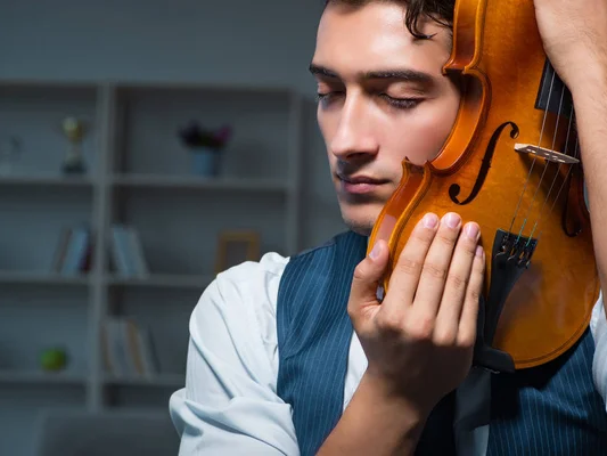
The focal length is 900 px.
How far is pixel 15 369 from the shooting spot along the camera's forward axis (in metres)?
5.18

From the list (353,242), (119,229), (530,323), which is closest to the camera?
(530,323)

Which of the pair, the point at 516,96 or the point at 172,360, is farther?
the point at 172,360

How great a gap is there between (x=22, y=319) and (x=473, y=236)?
4.63 metres

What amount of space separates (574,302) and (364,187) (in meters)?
0.28

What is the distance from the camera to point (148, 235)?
5133 mm

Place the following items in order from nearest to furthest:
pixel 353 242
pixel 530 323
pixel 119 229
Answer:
1. pixel 530 323
2. pixel 353 242
3. pixel 119 229

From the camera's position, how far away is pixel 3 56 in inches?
207

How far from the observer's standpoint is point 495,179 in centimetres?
97

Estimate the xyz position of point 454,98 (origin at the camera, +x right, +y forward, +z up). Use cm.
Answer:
(19, 111, 16)

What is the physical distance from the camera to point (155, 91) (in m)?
5.05

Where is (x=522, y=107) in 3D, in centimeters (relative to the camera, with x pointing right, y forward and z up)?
(24, 101, 13)

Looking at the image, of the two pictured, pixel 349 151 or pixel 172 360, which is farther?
pixel 172 360

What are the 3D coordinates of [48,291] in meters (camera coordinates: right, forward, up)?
(-1.46, 5.19, -0.36)

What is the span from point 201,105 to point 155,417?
10.3ft

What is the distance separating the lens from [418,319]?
0.93 meters

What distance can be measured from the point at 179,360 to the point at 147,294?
422mm

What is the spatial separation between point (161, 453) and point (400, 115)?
136 centimetres

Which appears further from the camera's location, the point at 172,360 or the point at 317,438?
the point at 172,360

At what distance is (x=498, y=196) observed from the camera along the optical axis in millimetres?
972

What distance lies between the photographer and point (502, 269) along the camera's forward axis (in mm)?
967

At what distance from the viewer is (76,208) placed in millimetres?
5167

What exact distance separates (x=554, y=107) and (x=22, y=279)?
4216 mm
